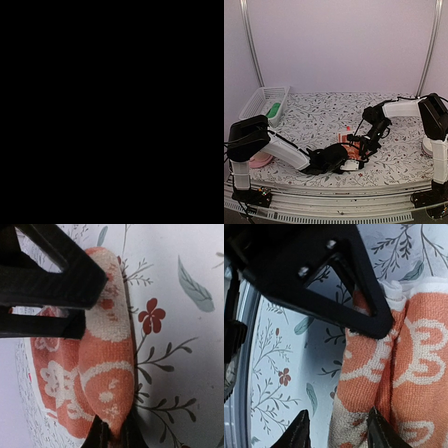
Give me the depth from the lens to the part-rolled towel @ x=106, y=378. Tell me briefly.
I'd estimate 7.3 centimeters.
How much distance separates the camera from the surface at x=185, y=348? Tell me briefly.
Maybe 6.9 centimeters.
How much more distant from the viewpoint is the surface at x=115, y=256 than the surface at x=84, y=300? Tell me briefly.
My estimate is 4.3 centimeters.
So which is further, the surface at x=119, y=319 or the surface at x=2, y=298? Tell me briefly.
My answer is the surface at x=119, y=319.
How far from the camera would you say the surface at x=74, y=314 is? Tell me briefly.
Maybe 9.8 centimeters.
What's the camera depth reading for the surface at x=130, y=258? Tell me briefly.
Its depth is about 9.3 centimeters.
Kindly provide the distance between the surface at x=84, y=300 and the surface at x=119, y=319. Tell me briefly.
About 3.0 centimeters, straight-line.
